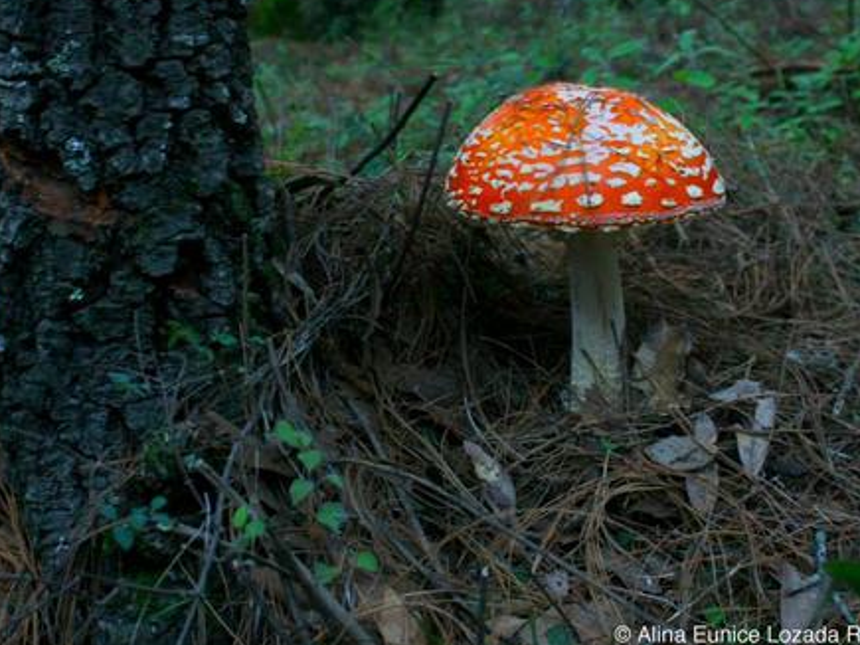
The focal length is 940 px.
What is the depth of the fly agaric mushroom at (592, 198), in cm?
51.2
